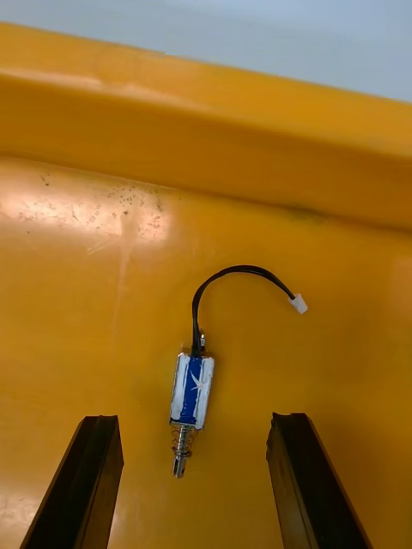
Between the spot at <337, 199> and the spot at <292, 232>, which is nearer the lens?
the spot at <337, 199>
Determine the additional camera distance of the spot at <285, 46> over the spot at <362, 177>. (Unit: centimetres)
5.1 cm
The spot at <263, 230> closer than 6.7 cm to the lens? (yes/no)
no
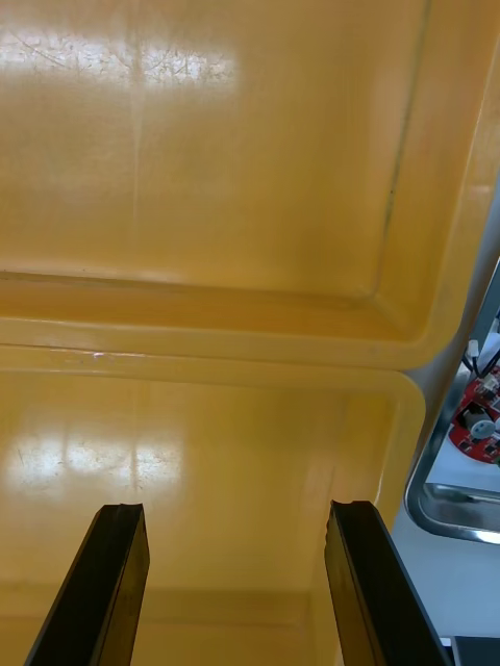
Between the spot at <271, 377> and the spot at <29, 553>, which is nearer the lens?
the spot at <271, 377>
The spot at <29, 138> closer than 10 cm to the lens? (yes/no)
no
